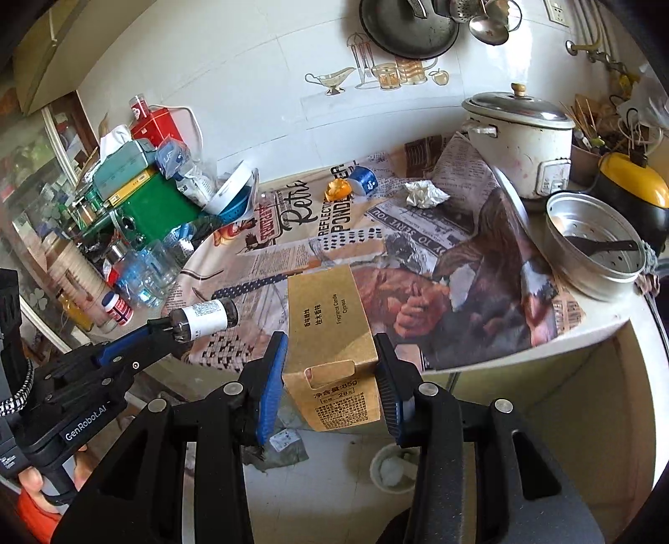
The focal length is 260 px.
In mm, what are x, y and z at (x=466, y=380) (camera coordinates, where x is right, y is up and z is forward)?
(221, -165, 342)

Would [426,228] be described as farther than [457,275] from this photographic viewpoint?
Yes

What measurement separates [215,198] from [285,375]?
59.0cm

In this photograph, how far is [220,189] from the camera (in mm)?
564

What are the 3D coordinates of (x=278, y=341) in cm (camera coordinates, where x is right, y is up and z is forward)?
(-2.1, -2.8, 10.8)

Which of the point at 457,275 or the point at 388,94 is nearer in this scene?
the point at 457,275

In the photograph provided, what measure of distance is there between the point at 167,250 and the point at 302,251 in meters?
0.306

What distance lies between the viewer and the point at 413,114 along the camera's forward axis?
1.707 feet

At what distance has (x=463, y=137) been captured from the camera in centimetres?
41.2

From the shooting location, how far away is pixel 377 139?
58.5 cm

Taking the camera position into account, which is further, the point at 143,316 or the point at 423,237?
the point at 143,316

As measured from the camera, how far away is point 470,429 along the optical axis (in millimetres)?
58

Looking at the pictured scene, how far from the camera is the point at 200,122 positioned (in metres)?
0.580

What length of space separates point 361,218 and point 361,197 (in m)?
0.093

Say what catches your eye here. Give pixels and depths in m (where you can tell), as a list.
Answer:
- crumpled white tissue (425, 193): 0.440 m
- dull metal pot lid (519, 107)
- matt brown kraft-card box (335, 335): 0.117 m

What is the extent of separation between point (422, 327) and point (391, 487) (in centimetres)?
65.6

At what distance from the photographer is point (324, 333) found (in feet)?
0.388

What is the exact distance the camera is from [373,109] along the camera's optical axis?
52.9cm
